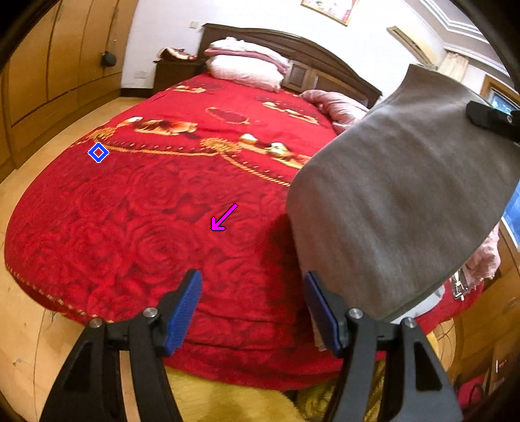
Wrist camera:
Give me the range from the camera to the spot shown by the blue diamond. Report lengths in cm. 27.5 cm
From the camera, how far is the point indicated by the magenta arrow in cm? 23.7 cm
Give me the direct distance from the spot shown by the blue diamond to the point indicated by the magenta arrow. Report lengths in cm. 28.3 cm
